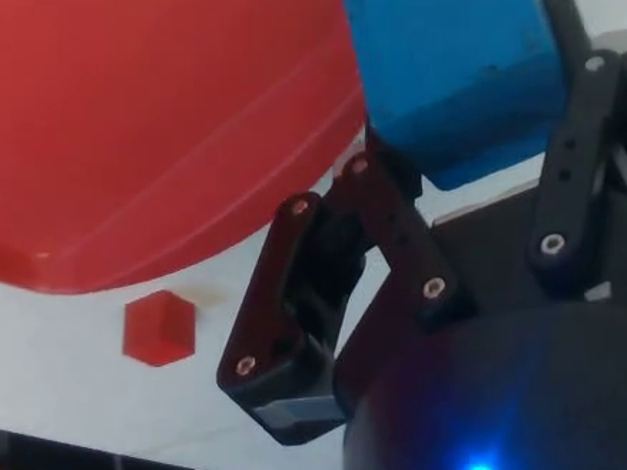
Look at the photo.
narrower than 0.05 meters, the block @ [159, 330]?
yes
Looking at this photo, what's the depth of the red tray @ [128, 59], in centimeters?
33.0 centimeters
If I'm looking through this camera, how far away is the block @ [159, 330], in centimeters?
47.0 centimeters
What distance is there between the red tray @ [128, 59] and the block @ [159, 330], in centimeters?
19.0 centimeters
